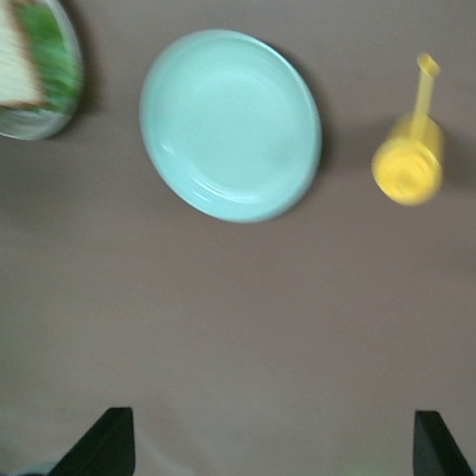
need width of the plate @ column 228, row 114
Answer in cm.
about 20.6 cm
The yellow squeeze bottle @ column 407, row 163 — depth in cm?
about 35.2 cm
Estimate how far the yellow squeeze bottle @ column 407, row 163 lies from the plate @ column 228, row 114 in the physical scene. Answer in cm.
about 24.8 cm
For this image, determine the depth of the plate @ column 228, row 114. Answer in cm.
about 52.1 cm
